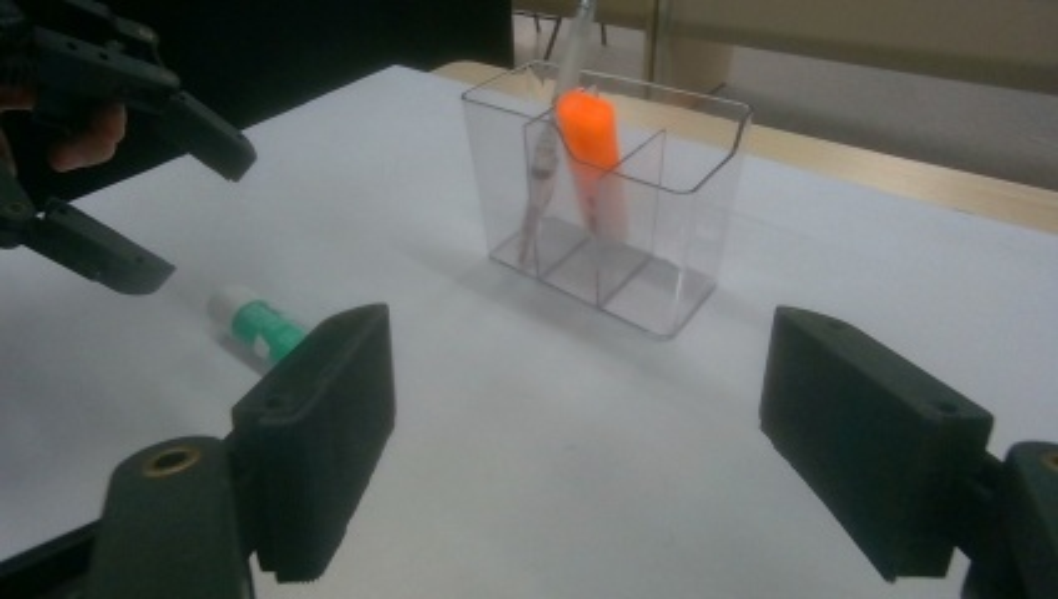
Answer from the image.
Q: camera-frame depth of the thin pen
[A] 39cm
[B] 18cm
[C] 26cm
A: C
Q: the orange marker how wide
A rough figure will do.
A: 2cm
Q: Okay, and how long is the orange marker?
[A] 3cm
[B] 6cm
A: B
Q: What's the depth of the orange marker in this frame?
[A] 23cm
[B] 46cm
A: A
